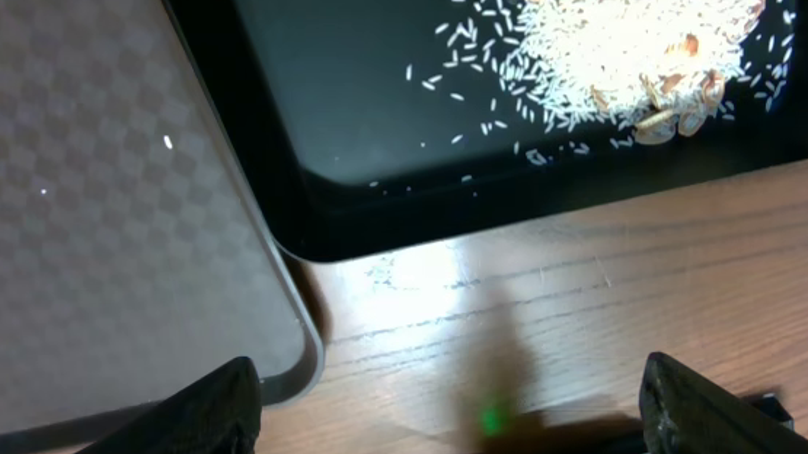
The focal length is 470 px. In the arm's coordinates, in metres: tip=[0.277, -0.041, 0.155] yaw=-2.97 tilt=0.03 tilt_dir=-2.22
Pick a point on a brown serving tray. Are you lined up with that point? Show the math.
Brown serving tray: pixel (111, 195)
Where the gripper would land: (435, 164)
Error right in the picture ≈ -0.177 m
Error up in the picture ≈ -0.018 m
Picture right, in the arm's axes = (cos(yaw), sin(yaw)) = (cos(-2.97), sin(-2.97)) = (-0.985, -0.171)
Picture up, in the arm's axes = (-sin(yaw), cos(yaw)) = (0.171, -0.985)
Move = error right · picture right + error up · picture up = -0.177 · (-0.985, -0.171) + (-0.018) · (0.171, -0.985) = (0.171, 0.048) m
Target = tip + move = (0.277, -0.041) + (0.171, 0.048) = (0.448, 0.007) m
Length of the move = √(0.171² + 0.048²) = 0.178 m
Lined up (within 0.02 m)? 0.178 ≥ 0.02, so no
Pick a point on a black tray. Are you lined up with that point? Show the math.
Black tray: pixel (357, 182)
Where the gripper would land: (435, 164)
Error right in the picture ≈ -0.041 m
Error up in the picture ≈ -0.010 m
Picture right, in the arm's axes = (cos(yaw), sin(yaw)) = (cos(-2.97), sin(-2.97)) = (-0.985, -0.171)
Picture up, in the arm's axes = (-sin(yaw), cos(yaw)) = (0.171, -0.985)
Move = error right · picture right + error up · picture up = -0.041 · (-0.985, -0.171) + (-0.010) · (0.171, -0.985) = (0.039, 0.017) m
Target = tip + move = (0.277, -0.041) + (0.039, 0.017) = (0.316, -0.024) m
Length of the move = √(0.039² + 0.017²) = 0.043 m
Lined up (within 0.02 m)? 0.043 ≥ 0.02, so no
